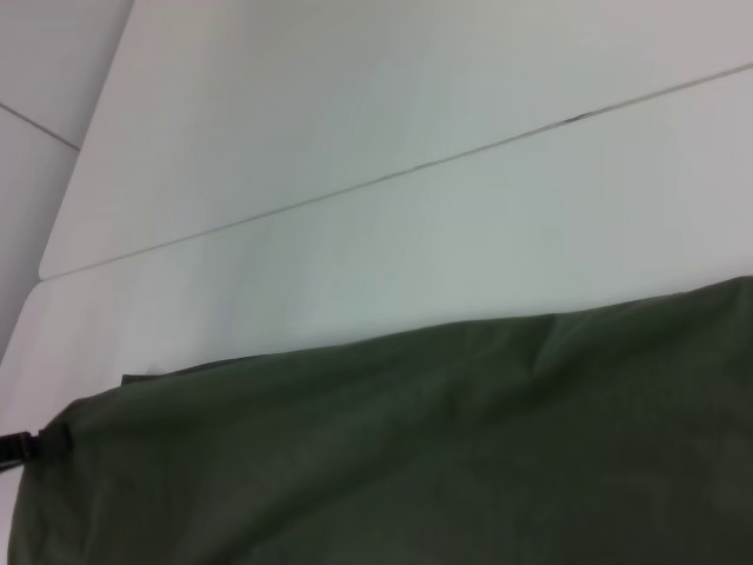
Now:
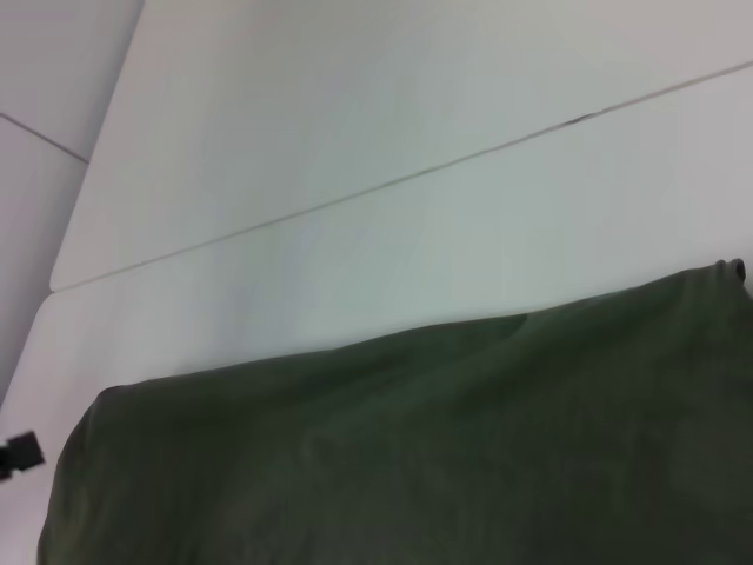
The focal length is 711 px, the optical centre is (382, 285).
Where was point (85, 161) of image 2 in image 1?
[76, 149]
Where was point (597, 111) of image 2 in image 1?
[599, 108]
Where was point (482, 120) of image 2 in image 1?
[483, 116]
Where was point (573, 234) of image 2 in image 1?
[574, 232]
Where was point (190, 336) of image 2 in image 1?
[184, 327]
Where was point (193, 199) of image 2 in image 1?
[187, 189]
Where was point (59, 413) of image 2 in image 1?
[49, 403]
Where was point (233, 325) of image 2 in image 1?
[228, 317]
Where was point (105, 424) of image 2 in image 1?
[98, 415]
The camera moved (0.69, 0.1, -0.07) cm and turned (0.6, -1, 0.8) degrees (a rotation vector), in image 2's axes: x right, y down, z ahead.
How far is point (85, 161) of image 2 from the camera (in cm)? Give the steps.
Match in image 1: (76, 149)
Lens distortion: small
Without the rotation = (76, 149) rotated by (-0.6, 1, -0.8) degrees = (89, 162)
Disparity in x = 89 − 85 = 4 px, too small to triangulate
Depth by eye ≈ 103.8 cm
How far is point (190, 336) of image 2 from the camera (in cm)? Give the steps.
Match in image 1: (184, 327)
Lens distortion: small
Without the rotation = (184, 327) rotated by (-0.6, 1, -0.8) degrees = (198, 337)
Disparity in x = 198 − 190 = 8 px, too small to triangulate
Depth by eye ≈ 62.1 cm
